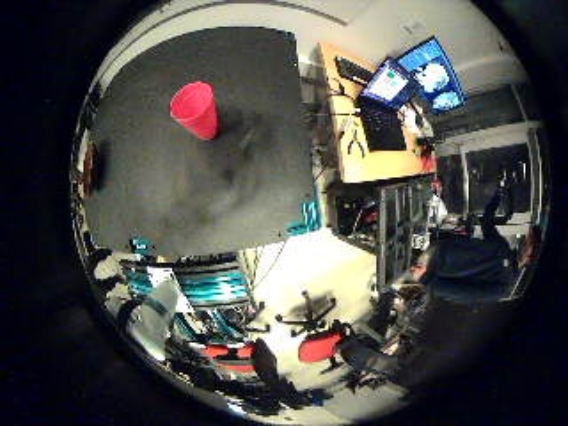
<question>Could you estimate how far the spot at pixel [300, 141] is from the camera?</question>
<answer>Close to 390 millimeters.</answer>
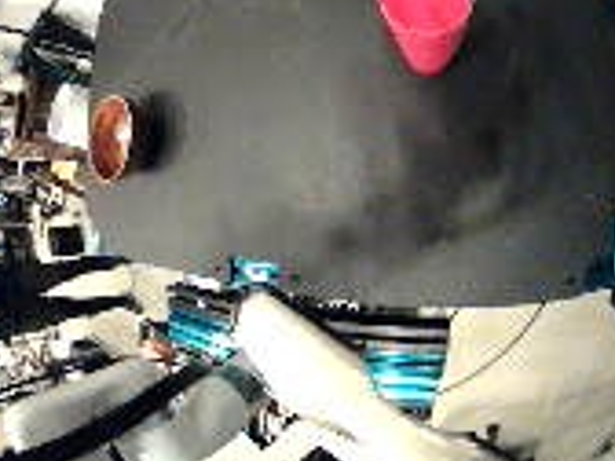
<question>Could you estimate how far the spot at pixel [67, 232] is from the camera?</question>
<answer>Close to 2266 millimeters.</answer>
